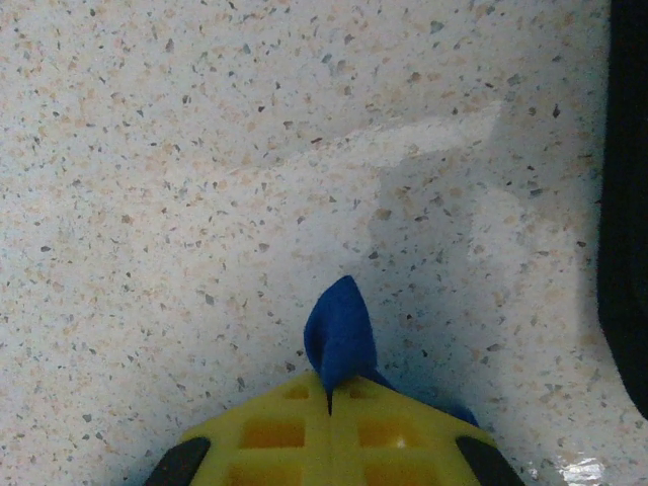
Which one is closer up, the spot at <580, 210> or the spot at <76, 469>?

the spot at <580, 210>

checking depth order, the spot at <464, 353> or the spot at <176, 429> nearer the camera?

the spot at <464, 353>

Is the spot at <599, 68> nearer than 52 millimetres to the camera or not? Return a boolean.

false

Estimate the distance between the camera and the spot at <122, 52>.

133 millimetres

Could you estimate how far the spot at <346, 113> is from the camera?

119 millimetres

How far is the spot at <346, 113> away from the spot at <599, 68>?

68 millimetres

